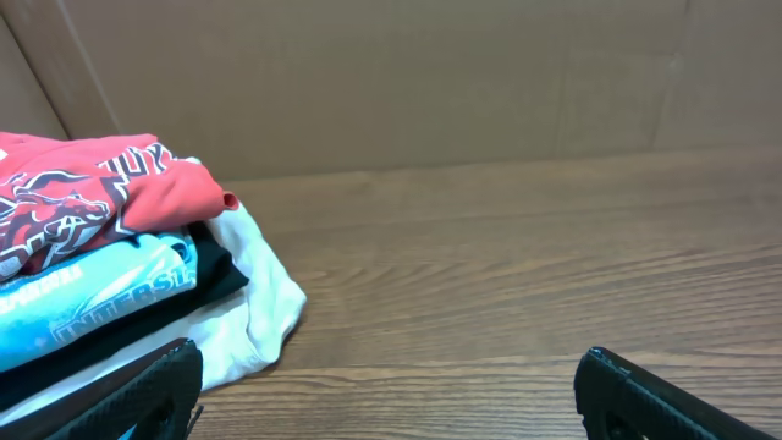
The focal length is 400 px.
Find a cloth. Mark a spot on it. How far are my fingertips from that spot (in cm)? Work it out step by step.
Where the fingertips would meet: pixel (388, 361), depth: about 9.5 cm
Cloth: pixel (58, 303), depth: about 22.9 cm
Ahead = object depth - fingertip depth = 22.9 - 9.5 = 13.4 cm
Right of the fingertips: about -19.4 cm
Down from the fingertips: about 1.5 cm
Straight-line distance = sqrt(ahead^2 + right^2 + down^2) = sqrt(13.4^2 + (-19.4)^2 + 1.5^2) = 23.6 cm
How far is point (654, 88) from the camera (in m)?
0.56
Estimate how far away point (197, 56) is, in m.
0.56
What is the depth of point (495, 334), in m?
0.32
